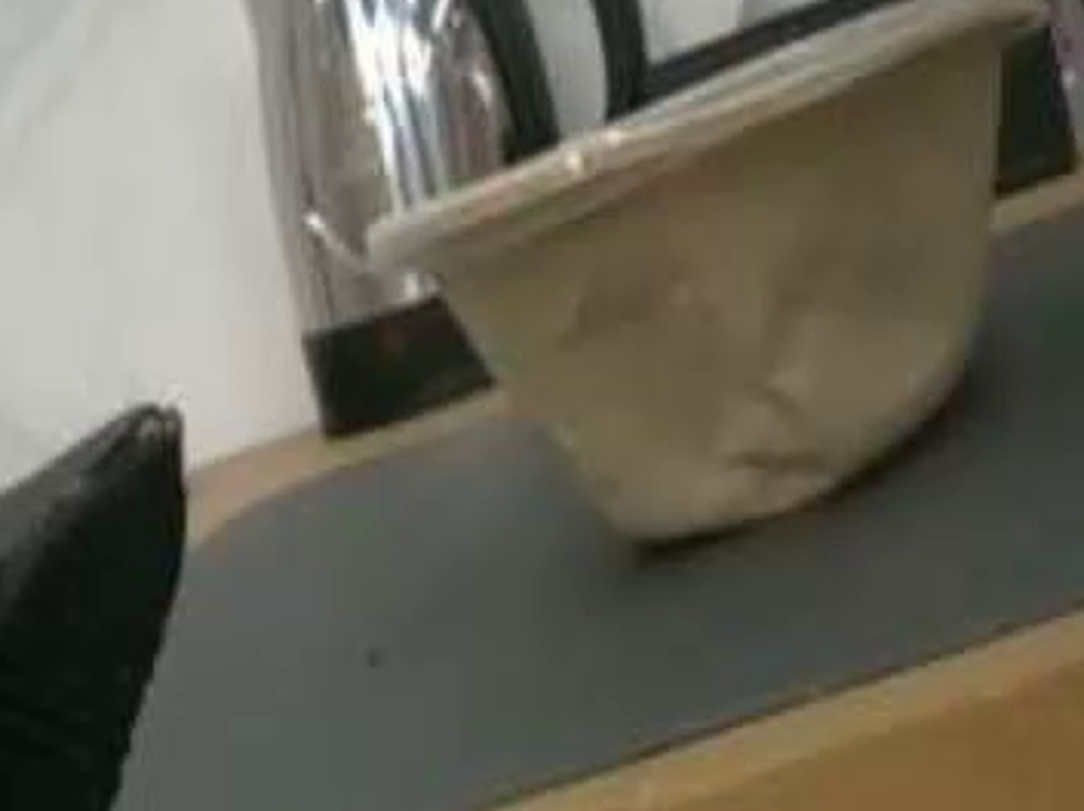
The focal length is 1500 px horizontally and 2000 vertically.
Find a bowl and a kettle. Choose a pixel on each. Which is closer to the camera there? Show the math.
Bowl: at (726, 290), depth ≈ 30.8 cm
Kettle: at (388, 7), depth ≈ 77.7 cm
Comparison: 30.8 < 77.7
Closer to the camera: bowl
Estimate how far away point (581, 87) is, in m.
0.870
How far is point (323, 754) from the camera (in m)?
0.309
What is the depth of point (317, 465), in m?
0.750
